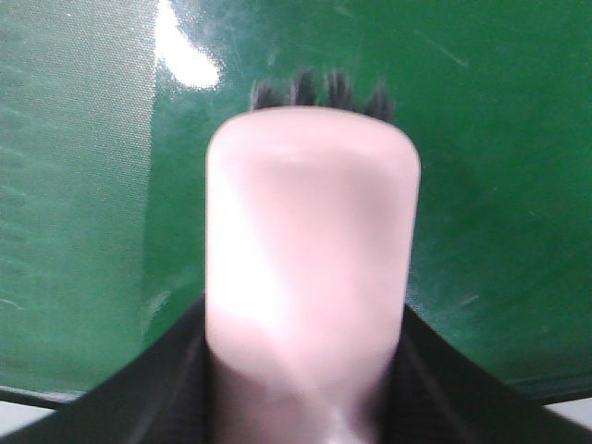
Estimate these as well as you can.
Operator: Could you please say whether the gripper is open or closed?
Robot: Closed around an object.
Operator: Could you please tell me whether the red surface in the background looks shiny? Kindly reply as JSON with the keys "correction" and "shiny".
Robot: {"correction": "The surface in the background is green, not red.", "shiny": true}
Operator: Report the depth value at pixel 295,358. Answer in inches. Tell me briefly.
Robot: Roughly 3.6 inches.
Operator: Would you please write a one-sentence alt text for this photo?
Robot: A pale pink, rounded object with dark tufts at its far end is seen up close over a shiny green surface.
